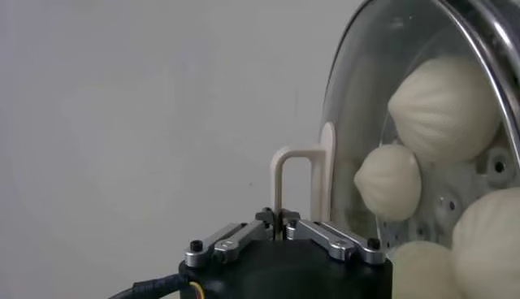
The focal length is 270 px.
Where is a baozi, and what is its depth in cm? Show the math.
Location: (387, 178)
Edge pixels: (374, 150), (408, 217)
Apparent size = sqrt((408 - 374)^2 + (217 - 150)^2) = 75 px
Actual size ≈ 7.1 cm
Depth = focal length * actual size / apparent size = 270 * 7.1 / 75 = 25.6 cm
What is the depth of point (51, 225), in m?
0.55
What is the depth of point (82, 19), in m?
0.49
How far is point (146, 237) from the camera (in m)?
0.55
